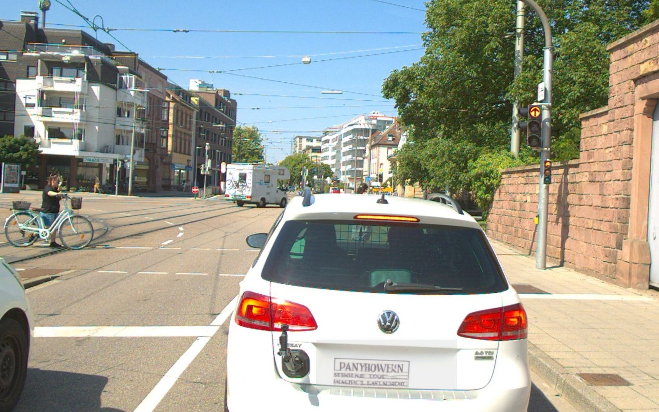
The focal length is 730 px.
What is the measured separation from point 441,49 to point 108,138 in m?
55.0

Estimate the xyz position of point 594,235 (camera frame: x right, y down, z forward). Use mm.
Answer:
(4895, 515, 13253)

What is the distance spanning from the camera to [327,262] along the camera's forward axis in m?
3.59

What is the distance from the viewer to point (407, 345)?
11.6 ft

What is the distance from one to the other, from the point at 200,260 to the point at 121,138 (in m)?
67.3

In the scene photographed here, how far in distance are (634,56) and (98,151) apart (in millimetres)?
65303

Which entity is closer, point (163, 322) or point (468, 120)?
point (163, 322)

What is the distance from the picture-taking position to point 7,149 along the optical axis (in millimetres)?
64971

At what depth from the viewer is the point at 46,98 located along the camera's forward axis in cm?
7063

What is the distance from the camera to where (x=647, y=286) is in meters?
11.2

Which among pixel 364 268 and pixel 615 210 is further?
pixel 615 210

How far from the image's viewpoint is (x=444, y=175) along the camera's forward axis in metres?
39.8

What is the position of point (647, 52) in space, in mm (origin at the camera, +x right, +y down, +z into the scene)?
(4950, -2275, 11078)

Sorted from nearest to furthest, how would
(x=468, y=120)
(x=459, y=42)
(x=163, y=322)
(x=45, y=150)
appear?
(x=163, y=322), (x=459, y=42), (x=468, y=120), (x=45, y=150)

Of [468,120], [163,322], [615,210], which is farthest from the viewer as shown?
[468,120]

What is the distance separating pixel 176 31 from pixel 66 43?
58.2 meters

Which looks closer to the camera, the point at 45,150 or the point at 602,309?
the point at 602,309

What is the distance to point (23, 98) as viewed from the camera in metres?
70.7

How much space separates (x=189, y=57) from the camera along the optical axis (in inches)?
1661

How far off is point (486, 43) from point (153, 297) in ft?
59.0

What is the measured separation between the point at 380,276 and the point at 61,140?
70.0m

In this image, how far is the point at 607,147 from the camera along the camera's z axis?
12731 millimetres

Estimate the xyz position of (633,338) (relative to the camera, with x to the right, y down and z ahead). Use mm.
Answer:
(3009, 1256, 7129)
